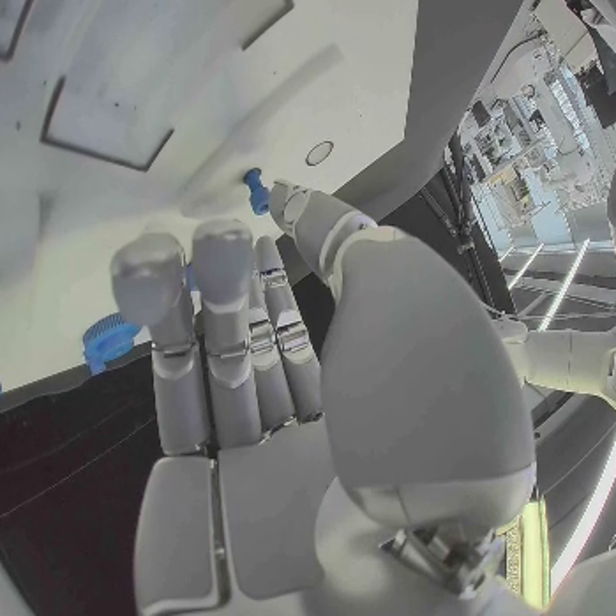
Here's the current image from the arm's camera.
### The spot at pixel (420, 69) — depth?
12.3 centimeters

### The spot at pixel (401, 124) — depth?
18.7 centimeters

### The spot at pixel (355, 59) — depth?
9.5 centimeters

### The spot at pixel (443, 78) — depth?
14.3 centimeters

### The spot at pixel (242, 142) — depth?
10.7 centimeters

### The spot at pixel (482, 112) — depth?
178.3 centimeters

